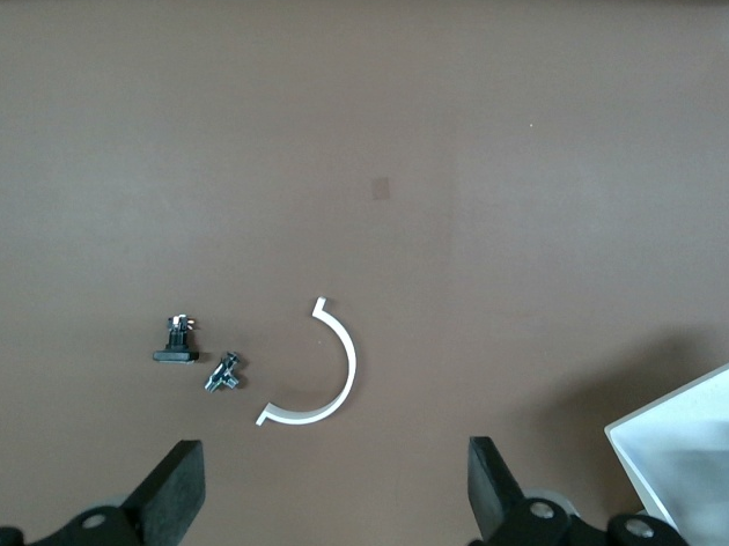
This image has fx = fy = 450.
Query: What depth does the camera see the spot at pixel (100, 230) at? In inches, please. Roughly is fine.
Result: Looking through the camera, the spot at pixel (100, 230) is about 25 inches away.
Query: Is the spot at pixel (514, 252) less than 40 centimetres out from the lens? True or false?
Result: False
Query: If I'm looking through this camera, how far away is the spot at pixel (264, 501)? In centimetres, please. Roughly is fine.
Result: The z-distance from the camera to the spot at pixel (264, 501) is 63 centimetres.
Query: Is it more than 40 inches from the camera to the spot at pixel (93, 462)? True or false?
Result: False
